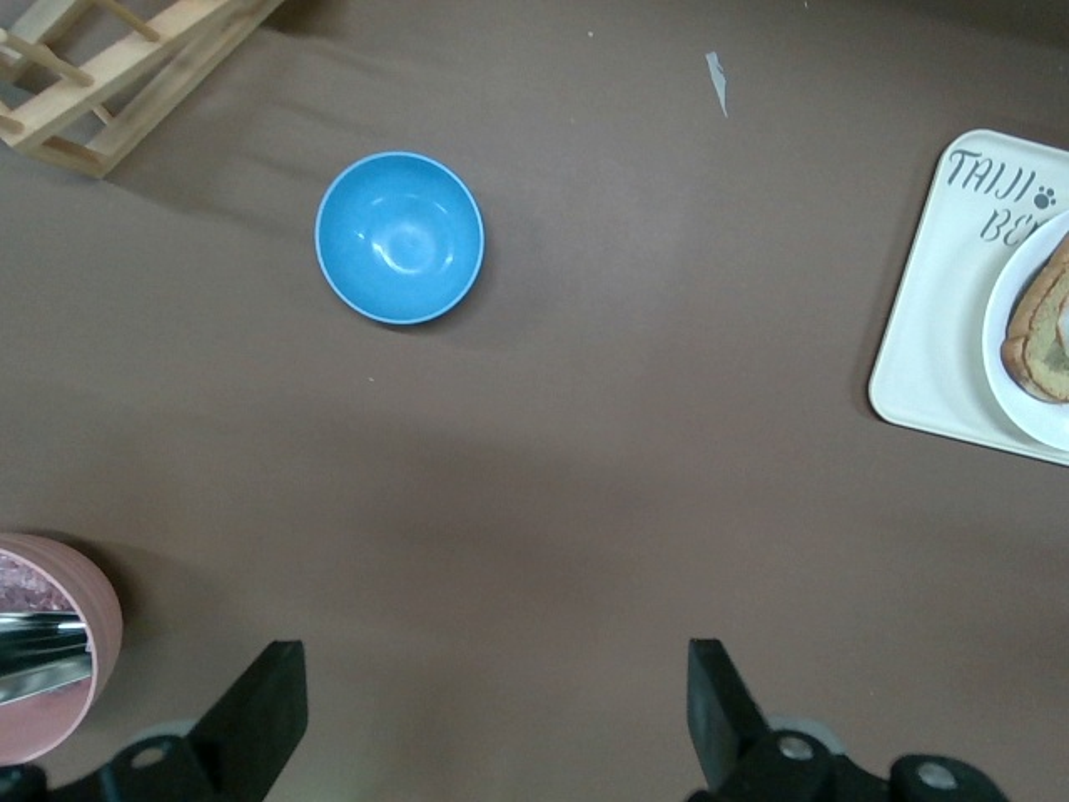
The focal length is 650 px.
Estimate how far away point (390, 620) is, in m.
0.621
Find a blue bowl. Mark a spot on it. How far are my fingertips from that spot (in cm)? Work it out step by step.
Where the fingertips would meet: at (499, 653), depth ~ 16.4 cm
Blue bowl: at (398, 224), depth ~ 54.6 cm
Ahead = object depth - fingertip depth = 54.6 - 16.4 = 38.2 cm
Right of the fingertips ~ -10.9 cm
Down from the fingertips ~ -21.8 cm
Distance = sqrt(ahead**2 + right**2 + down**2) = sqrt(38.2**2 + (-10.9)**2 + (-21.8)**2) = 45.3 cm
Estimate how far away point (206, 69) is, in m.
0.534
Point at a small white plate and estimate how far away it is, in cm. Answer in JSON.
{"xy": [1044, 421], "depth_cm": 60.2}
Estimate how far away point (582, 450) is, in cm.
59.9
